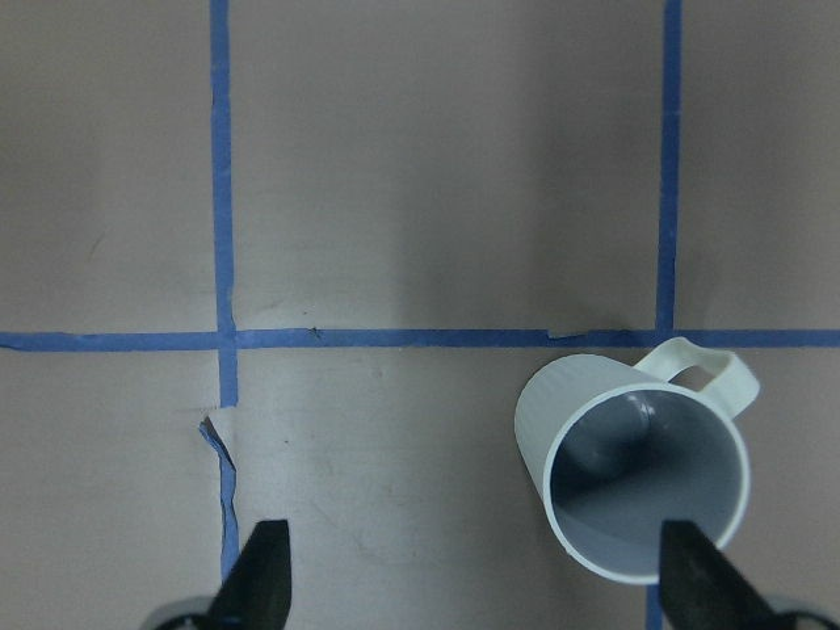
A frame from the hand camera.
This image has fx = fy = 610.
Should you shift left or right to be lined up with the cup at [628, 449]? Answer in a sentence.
Relative to the end effector, the cup at [628, 449] falls on the right.
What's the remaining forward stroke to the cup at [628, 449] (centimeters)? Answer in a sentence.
Counting only the direction the gripper points, the cup at [628, 449] is ahead of the jaw tips by 17.5 cm.
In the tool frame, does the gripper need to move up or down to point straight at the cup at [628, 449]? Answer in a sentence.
To aim directly at the cup at [628, 449], the end effector must shift, in its own frame, down.
